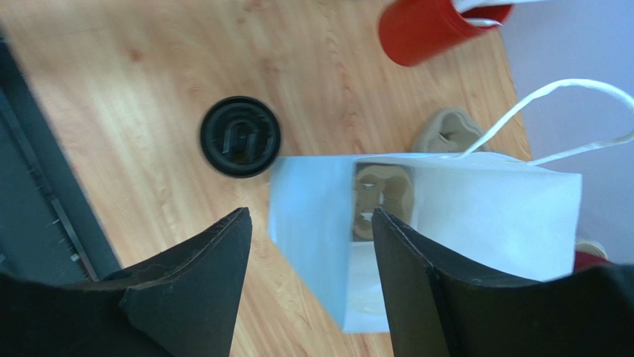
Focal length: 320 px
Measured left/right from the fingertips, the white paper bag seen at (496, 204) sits 196 millimeters to the right.
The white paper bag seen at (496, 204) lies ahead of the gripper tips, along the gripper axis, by 112 millimeters.
